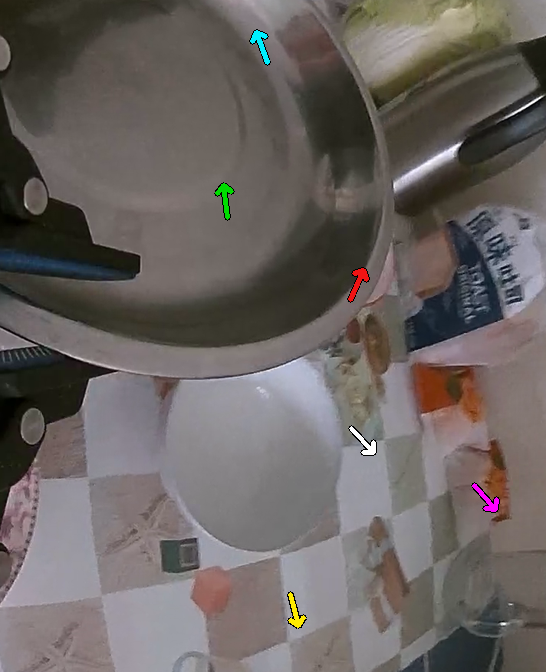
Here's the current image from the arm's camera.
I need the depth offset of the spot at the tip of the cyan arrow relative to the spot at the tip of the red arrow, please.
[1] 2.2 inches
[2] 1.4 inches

2

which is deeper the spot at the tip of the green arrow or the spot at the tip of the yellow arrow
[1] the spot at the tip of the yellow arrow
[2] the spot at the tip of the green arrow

1

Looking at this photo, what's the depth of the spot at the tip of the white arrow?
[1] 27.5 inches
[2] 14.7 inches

2

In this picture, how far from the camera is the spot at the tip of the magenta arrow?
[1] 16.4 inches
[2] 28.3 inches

1

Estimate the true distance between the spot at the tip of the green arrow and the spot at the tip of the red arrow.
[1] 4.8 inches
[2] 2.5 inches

2

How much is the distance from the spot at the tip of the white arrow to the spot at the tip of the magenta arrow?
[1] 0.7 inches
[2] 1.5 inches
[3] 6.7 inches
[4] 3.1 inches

3

